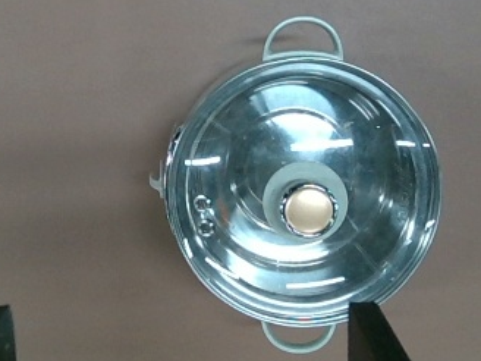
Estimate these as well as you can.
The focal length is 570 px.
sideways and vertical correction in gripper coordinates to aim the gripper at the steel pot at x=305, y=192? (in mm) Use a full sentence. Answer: The sideways and vertical offset from the gripper's axis to the steel pot at x=305, y=192 is 83 mm to the right and 43 mm down.
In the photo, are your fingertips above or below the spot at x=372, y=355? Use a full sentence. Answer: The fingertips appear above the spot at x=372, y=355 in the photo.
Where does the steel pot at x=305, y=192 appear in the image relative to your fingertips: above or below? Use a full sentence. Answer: In the image, the steel pot at x=305, y=192 is above the fingertips.
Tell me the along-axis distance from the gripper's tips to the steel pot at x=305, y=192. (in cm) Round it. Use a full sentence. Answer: The gripper's remaining advance to be level with the steel pot at x=305, y=192 is 29 cm.
